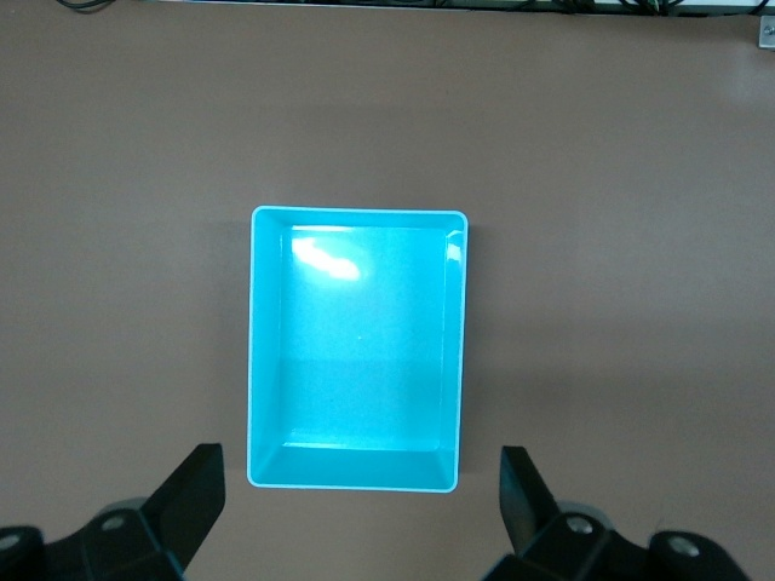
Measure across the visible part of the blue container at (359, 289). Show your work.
Physical size ~ 24.7 cm
Edge pixels: (250, 345), (461, 352)
Size in pixels = sqrt((461 - 250)**2 + (352 - 345)**2) = 211 px
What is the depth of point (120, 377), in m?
0.631
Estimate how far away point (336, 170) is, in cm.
62.2
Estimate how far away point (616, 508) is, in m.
0.640
